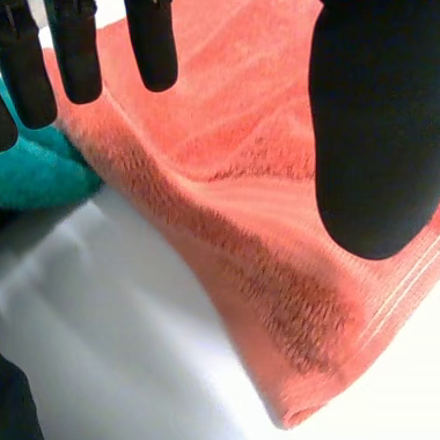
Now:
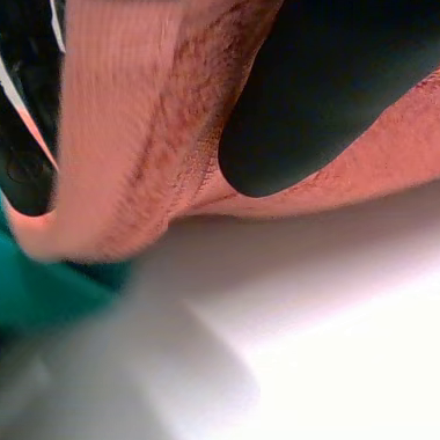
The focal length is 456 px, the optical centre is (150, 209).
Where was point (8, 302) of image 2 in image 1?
[5, 185]
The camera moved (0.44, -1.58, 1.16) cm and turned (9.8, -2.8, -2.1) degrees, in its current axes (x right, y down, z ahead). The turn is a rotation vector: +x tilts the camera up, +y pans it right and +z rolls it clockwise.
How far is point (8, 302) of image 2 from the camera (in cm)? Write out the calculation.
Same point in image 1: (5, 185)
Lens distortion: small
Corrected for the turn = (5, 185) rotated by (-9.8, 2.8, 2.1) degrees = (28, 258)
Parallax in y = 258 − 302 = -44 px
Pixels from centre = 258 − 209 = 49 px
Depth = (focal length × move down − pixels from centre × move ahead) / parallax = (456 × (-1.58) − 49 × 1.16) / (-44) = (-720.48 − 56.84) / (-44) = -777.32 / (-44) = 17.7 cm
